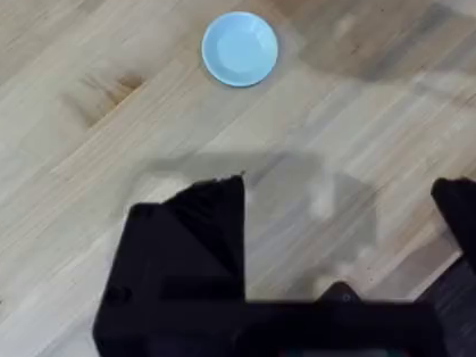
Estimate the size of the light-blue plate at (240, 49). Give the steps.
True size: about 8.0 cm
Edge pixels: (200, 49), (277, 49)
Size in the image = 277 - 200 = 77 px
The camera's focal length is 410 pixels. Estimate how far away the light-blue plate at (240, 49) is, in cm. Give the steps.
Depth = focal length * true size / size in the image = 410 * 8.0 / 77 = 42.6 cm
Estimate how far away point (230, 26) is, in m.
0.433
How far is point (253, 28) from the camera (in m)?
0.434
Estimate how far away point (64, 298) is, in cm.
41.0
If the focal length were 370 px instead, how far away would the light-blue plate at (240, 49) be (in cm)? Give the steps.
Depth = focal length * true size / size in the image = 370 * 8.0 / 77 = 38.4 cm
